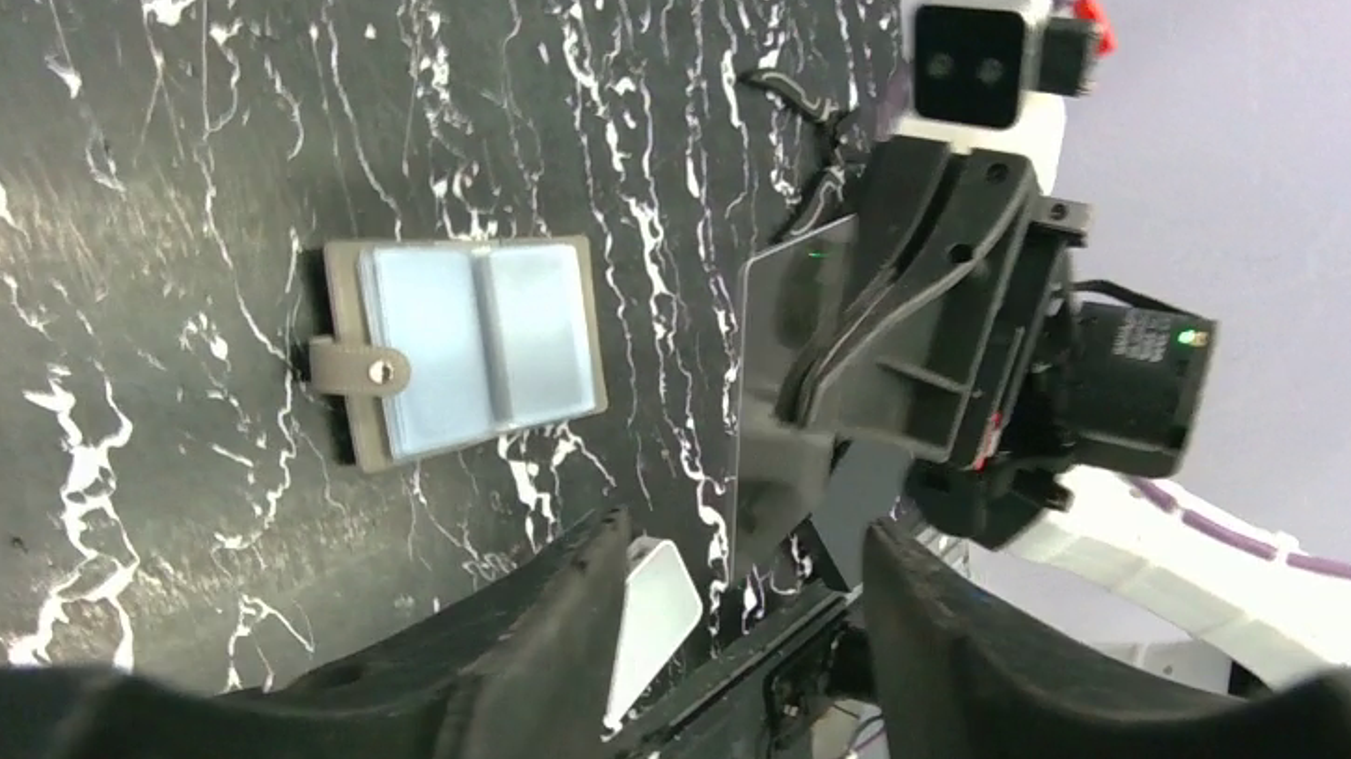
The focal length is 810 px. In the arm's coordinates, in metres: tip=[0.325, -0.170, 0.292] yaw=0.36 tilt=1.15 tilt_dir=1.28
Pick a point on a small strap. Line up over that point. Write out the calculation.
Small strap: pixel (358, 370)
Spot straight below the gripper: (173, 444)
Gap right in the image ≈ 0.058 m
Gap up in the image ≈ 0.029 m
Image right, in the arm's axes = (cos(yaw), sin(yaw)) = (cos(0.36), sin(0.36)) = (0.936, 0.352)
Image up, in the arm's axes = (-sin(yaw), cos(yaw)) = (-0.352, 0.936)
Move = gap right × image right + gap up × image up = 0.058 × (0.936, 0.352) + 0.029 × (-0.352, 0.936) = (0.044, 0.048) m
Goal = tip + move = (0.325, -0.170) + (0.044, 0.048) = (0.369, -0.122) m
Length of the move = √(0.044² + 0.048²) = 0.065 m
Lined up before the move (within 0.02 m)? 0.065 ≥ 0.02, so no
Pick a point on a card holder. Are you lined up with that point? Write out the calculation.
Card holder: pixel (457, 360)
Spot straight below the gripper: (173, 444)
Gap right in the image ≈ 0.116 m
Gap up in the image ≈ 0.034 m
Image right, in the arm's axes = (cos(yaw), sin(yaw)) = (cos(0.36), sin(0.36)) = (0.936, 0.352)
Image up, in the arm's axes = (-sin(yaw), cos(yaw)) = (-0.352, 0.936)
Move = gap right × image right + gap up × image up = 0.116 × (0.936, 0.352) + 0.034 × (-0.352, 0.936) = (0.097, 0.073) m
Goal = tip + move = (0.325, -0.170) + (0.097, 0.073) = (0.422, -0.097) m
Length of the move = √(0.097² + 0.073²) = 0.121 m
Lined up (within 0.02 m)? 0.121 ≥ 0.02, so no
